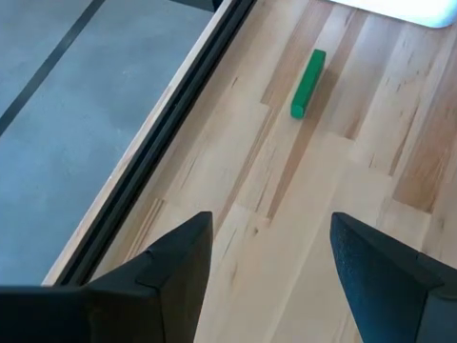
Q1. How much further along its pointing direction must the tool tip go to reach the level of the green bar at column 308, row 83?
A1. approximately 0.246 metres

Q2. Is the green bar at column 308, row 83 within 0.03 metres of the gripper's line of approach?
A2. no

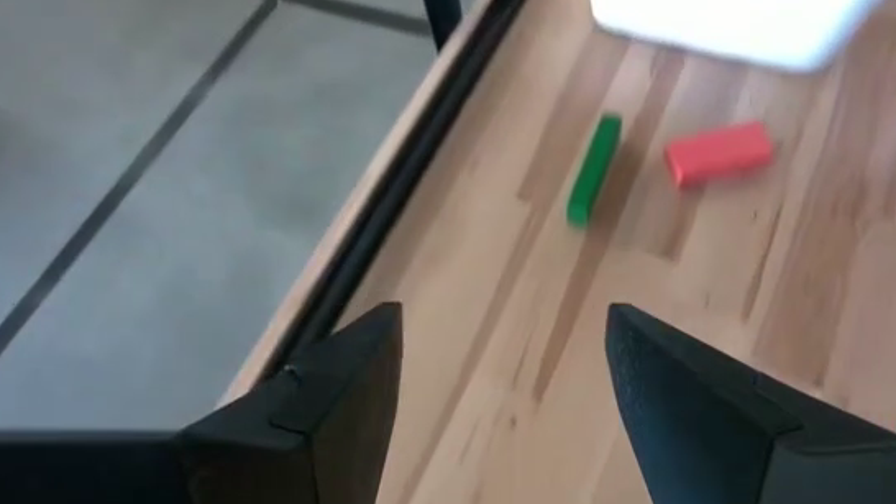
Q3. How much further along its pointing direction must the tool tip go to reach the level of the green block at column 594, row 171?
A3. approximately 0.242 metres

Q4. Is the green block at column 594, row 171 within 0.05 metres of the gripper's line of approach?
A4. no

